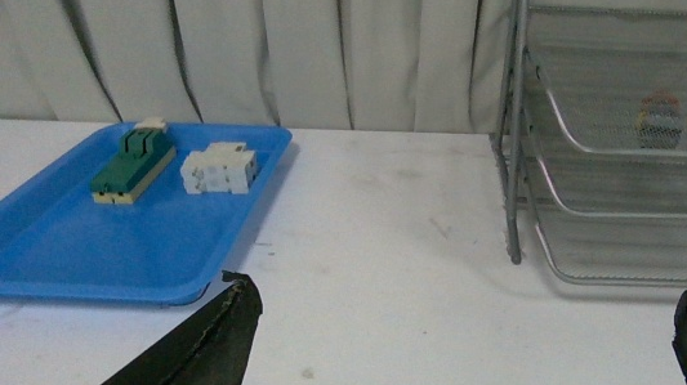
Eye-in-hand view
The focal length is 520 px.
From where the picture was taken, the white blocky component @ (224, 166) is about 58 centimetres away.
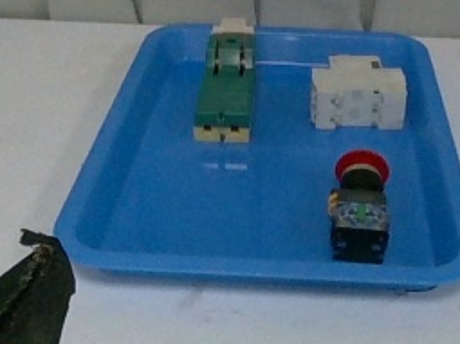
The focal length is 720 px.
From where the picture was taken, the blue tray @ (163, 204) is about 51 centimetres away.
